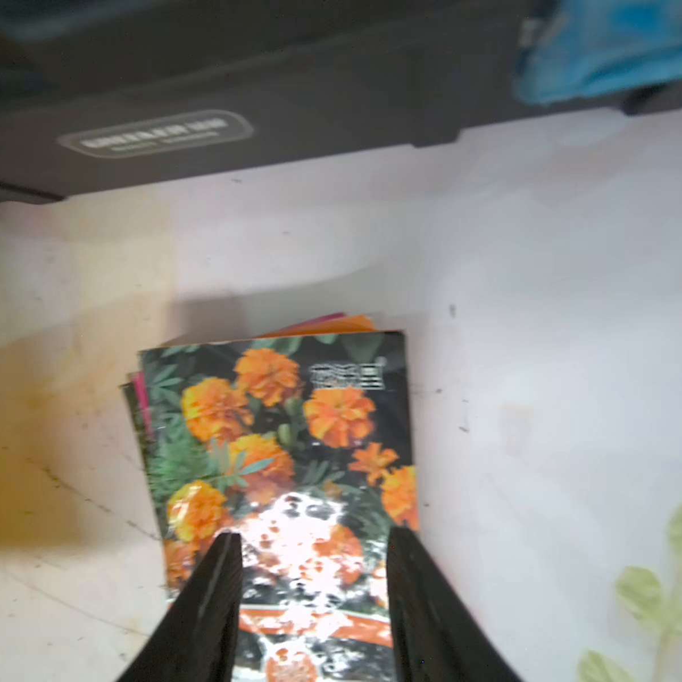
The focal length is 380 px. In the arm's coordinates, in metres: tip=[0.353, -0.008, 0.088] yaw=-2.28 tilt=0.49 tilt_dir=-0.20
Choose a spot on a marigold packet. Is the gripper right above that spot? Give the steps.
Marigold packet: pixel (275, 448)
Going straight down, the gripper lands at: (344, 479)
Error right in the picture ≈ -0.027 m
Error up in the picture ≈ 0.008 m
Picture right, in the arm's axes = (cos(yaw), sin(yaw)) = (cos(-2.28), sin(-2.28)) = (-0.651, -0.759)
Picture up, in the arm's axes = (-sin(yaw), cos(yaw)) = (0.759, -0.651)
Move = error right × picture right + error up × picture up = -0.027 × (-0.651, -0.759) + 0.008 × (0.759, -0.651) = (0.024, 0.015) m
New position = tip + move = (0.353, -0.008) + (0.024, 0.015) = (0.377, 0.007) m
Distance to move = √(0.024² + 0.015²) = 0.028 m
Lined up (within 0.02 m)? 0.028 ≥ 0.02, so no
